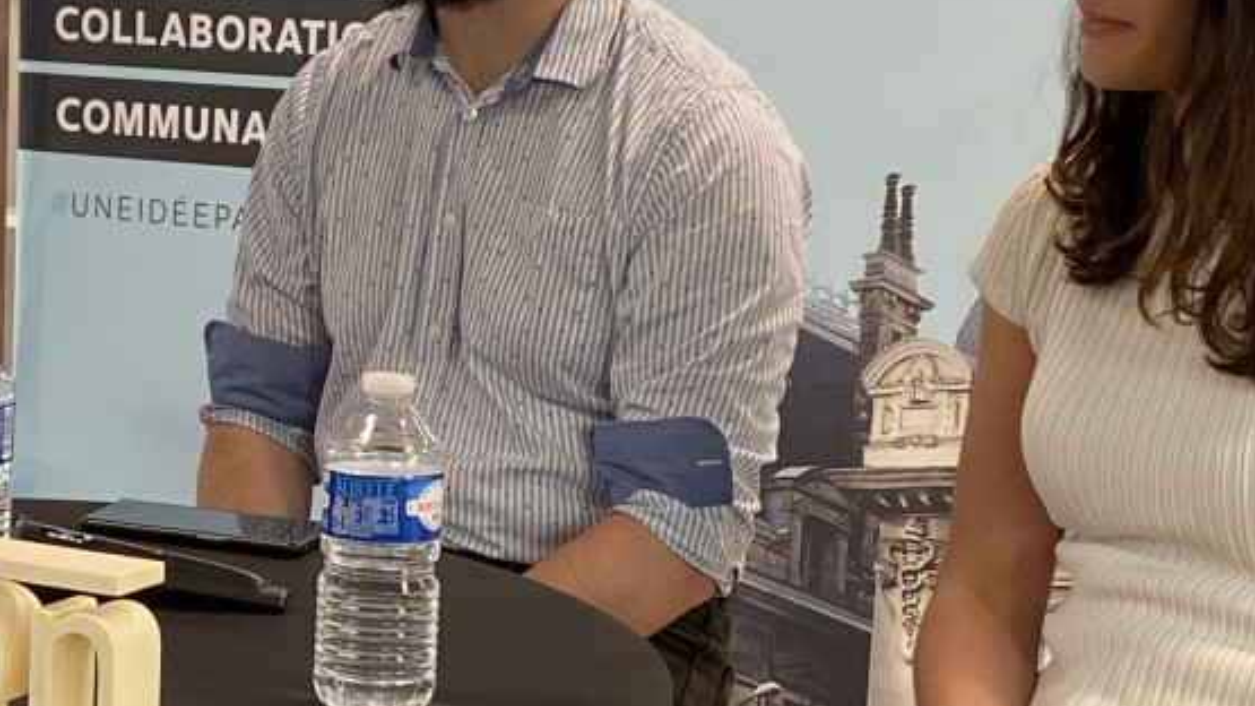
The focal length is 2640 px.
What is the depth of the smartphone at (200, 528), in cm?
181.3
